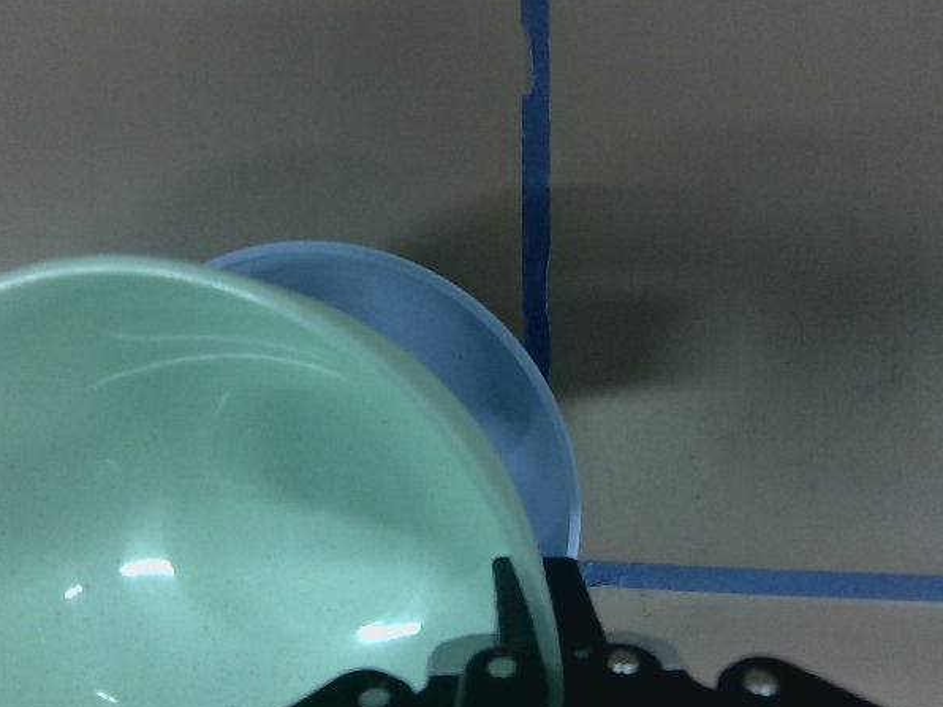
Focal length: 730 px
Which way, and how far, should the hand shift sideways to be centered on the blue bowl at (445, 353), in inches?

left by 1.0

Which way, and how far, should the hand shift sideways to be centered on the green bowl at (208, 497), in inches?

left by 3.1

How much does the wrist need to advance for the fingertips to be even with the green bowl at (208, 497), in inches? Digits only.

0.7

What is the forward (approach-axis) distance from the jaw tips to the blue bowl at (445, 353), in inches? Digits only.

4.0

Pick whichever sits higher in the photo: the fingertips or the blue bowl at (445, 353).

the blue bowl at (445, 353)

